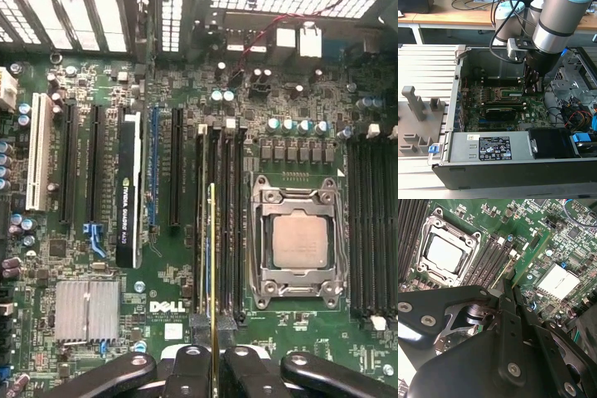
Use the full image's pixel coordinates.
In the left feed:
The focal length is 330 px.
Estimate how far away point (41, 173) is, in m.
0.23
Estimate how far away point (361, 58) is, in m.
0.26
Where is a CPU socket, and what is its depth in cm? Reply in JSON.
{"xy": [297, 242], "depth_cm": 25.1}
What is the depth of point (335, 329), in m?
0.26
